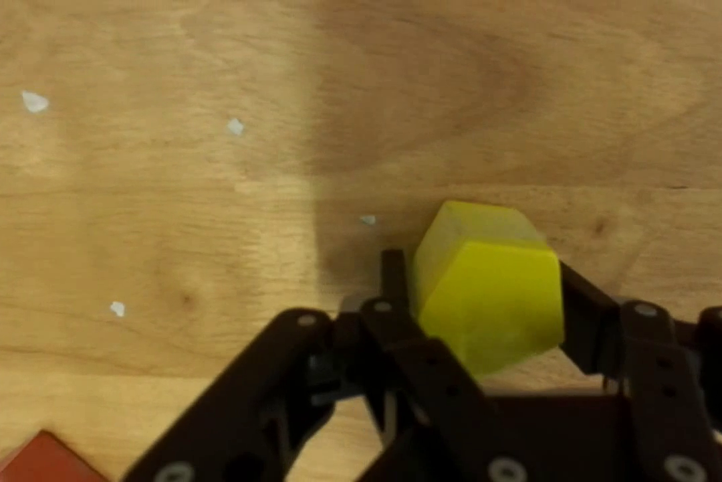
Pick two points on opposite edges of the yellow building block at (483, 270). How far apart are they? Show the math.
Real size ≈ 5.3 cm
Edge pixels: (479, 203), (491, 374)
Apparent size = √((491 − 479)² + (374 − 203)²) = 171 px
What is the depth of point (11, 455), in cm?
19.0
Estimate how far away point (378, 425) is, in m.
0.115
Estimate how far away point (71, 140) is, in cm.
16.4
